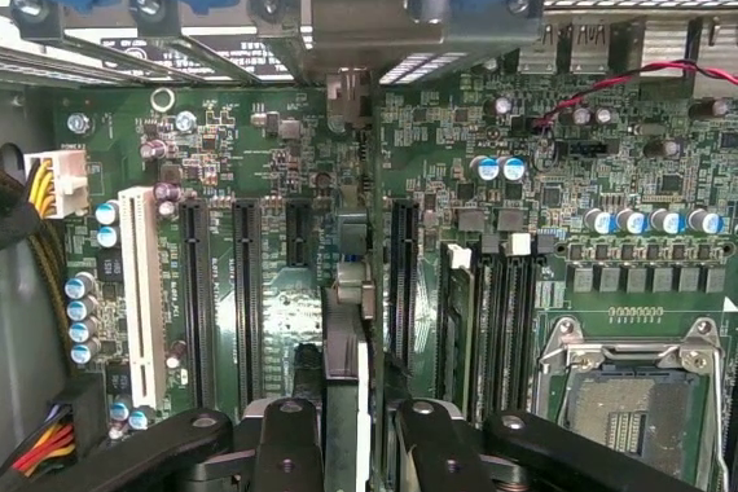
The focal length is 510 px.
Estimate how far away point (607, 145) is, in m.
0.184
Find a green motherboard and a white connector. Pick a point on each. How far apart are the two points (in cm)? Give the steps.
Green motherboard: at (526, 303), depth: about 20.2 cm
White connector: at (69, 163), depth: about 18.4 cm
Gap in the image plane: about 18.1 cm
Depth gap = 20.2 - 18.4 = 1.8 cm
Total distance = sqrt(gap in the image plane^2 + depth gap^2) = sqrt(18.1^2 + 1.8^2) = 18.2 cm
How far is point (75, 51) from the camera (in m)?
0.103
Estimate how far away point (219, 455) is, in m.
0.098
